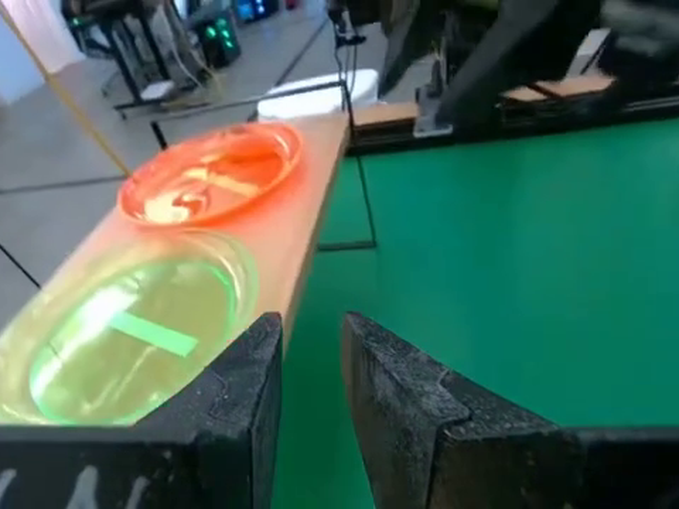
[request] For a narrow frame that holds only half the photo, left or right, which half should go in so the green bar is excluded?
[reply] right
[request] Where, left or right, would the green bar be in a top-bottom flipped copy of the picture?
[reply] left
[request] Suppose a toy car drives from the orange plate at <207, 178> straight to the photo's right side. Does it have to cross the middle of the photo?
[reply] yes
